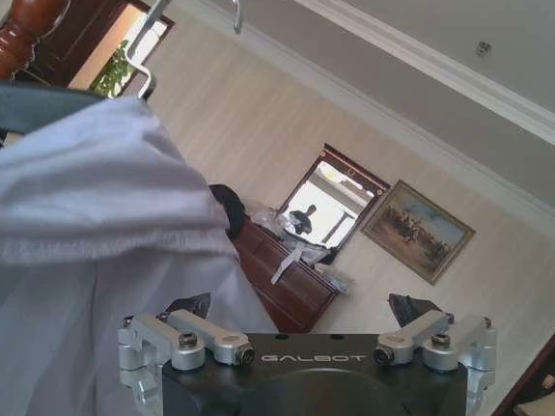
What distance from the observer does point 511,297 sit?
3193mm

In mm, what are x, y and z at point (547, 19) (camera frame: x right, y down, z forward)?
(1321, -921, 1827)

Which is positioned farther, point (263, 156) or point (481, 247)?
point (263, 156)

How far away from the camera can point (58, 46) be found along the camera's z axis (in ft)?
14.341

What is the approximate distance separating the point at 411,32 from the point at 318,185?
1574 millimetres

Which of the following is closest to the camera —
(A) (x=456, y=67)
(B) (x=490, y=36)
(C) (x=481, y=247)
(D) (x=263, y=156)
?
(B) (x=490, y=36)

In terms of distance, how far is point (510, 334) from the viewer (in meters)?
3.148

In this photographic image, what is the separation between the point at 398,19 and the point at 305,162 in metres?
1.589

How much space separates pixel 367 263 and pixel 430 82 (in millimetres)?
1652

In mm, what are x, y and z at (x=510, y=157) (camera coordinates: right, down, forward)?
(1828, -394, 2928)

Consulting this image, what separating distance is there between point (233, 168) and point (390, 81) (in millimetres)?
1761

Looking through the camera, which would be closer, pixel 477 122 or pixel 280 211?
pixel 477 122

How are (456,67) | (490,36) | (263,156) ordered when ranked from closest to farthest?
(490,36)
(456,67)
(263,156)

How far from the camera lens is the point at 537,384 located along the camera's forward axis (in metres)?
2.945

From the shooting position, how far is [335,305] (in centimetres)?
351.8

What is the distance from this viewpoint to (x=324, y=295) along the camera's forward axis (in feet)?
10.086

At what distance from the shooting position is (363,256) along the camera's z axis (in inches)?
139.27

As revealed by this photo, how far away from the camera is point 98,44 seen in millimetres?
4793

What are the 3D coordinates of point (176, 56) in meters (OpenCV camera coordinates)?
(-1.165, -1.746, 4.374)

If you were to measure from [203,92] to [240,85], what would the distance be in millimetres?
439

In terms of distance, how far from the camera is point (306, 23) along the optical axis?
3189 millimetres

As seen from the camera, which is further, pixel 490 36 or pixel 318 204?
pixel 318 204

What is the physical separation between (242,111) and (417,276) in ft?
7.960
